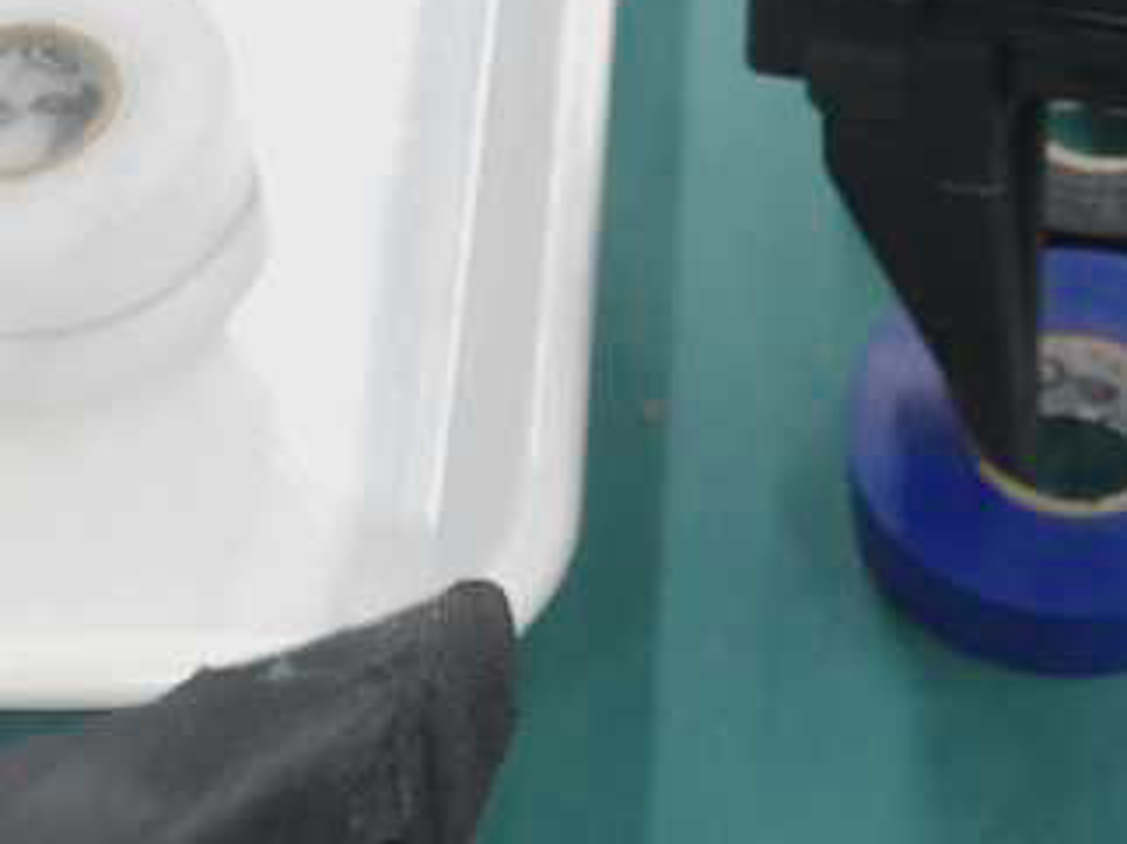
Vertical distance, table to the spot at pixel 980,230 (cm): 9
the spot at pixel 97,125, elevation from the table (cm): 2
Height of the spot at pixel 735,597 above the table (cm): 0
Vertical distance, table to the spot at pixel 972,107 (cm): 11
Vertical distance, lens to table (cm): 30
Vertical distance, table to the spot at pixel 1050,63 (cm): 11
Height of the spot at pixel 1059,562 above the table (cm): 2
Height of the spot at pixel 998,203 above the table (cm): 9
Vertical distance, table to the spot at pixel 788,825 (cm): 0
